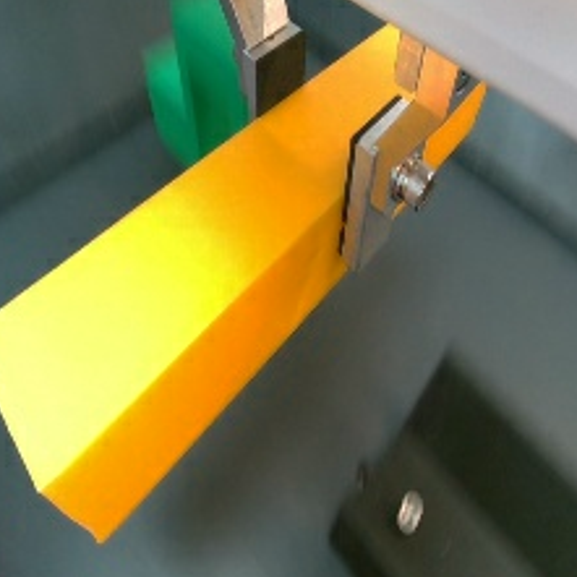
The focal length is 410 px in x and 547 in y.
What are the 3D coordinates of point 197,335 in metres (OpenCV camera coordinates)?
(-0.024, 0.009, 0.109)

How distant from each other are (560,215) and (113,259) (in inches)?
11.80

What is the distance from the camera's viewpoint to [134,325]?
4.31 inches

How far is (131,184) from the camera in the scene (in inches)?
11.95

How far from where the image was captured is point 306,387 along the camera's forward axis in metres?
0.235

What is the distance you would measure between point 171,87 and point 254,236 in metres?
0.193

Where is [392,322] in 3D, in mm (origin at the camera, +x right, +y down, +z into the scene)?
(66, 16, 257)

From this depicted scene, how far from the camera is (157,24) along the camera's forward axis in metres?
0.338

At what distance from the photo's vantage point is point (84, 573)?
0.190 m

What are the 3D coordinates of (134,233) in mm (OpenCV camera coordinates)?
(-47, -13, 124)

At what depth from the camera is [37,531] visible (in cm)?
19.7

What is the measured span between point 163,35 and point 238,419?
10.11 inches

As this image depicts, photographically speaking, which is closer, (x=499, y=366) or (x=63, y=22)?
(x=499, y=366)

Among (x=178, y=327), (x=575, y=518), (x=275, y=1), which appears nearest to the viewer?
(x=178, y=327)

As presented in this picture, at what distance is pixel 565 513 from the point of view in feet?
0.591

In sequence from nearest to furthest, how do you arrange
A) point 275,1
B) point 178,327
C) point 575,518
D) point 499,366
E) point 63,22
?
point 178,327 → point 275,1 → point 575,518 → point 499,366 → point 63,22

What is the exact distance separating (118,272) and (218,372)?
0.037 m

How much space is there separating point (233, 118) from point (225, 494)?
0.153m

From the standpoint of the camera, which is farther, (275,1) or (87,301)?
(275,1)

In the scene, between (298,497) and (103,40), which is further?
(103,40)

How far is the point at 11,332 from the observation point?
0.107 meters

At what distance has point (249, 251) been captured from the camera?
4.92 inches

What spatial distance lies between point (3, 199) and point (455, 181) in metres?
0.335
